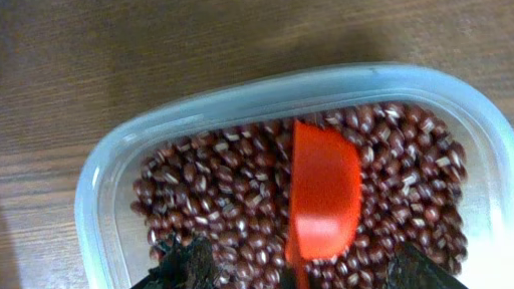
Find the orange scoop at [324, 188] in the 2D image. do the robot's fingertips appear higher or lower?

lower

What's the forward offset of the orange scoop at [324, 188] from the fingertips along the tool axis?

35 mm

